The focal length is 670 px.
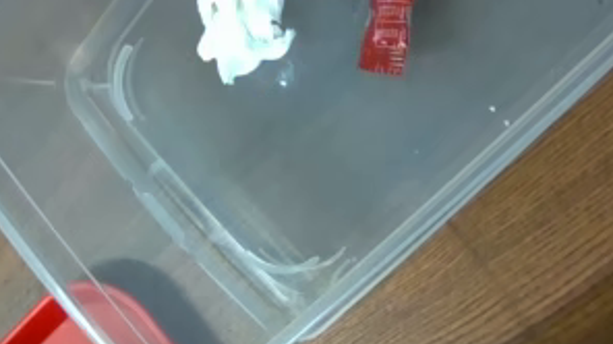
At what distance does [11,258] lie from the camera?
15.05 inches

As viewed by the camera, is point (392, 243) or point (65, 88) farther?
point (65, 88)

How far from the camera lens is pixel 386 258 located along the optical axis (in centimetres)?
21.2

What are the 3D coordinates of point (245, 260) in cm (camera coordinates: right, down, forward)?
(-3.0, 4.3, 33.0)

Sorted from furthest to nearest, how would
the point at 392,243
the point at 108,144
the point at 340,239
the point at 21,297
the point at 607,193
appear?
the point at 21,297
the point at 108,144
the point at 340,239
the point at 607,193
the point at 392,243

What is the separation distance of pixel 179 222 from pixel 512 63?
174 mm

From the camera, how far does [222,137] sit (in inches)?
12.97

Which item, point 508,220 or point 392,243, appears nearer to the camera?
point 392,243

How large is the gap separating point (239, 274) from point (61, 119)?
4.75 inches

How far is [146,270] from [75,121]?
8.6cm

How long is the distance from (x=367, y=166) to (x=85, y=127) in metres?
0.148

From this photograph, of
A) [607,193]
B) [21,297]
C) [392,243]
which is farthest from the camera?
[21,297]

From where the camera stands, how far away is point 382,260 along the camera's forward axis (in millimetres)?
213

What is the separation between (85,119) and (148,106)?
0.034 m

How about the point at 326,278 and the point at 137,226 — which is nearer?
the point at 326,278

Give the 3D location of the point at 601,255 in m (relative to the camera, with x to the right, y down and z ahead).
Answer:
(0.122, 0.035, 0.283)

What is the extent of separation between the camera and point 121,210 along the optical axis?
353 millimetres

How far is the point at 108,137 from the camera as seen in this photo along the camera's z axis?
1.131ft

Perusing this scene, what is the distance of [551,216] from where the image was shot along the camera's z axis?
0.288 m

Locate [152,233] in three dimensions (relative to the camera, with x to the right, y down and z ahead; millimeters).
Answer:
(-81, 32, 348)

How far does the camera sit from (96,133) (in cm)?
34.4

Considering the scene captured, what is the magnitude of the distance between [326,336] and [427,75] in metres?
0.132

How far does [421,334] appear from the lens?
0.310m
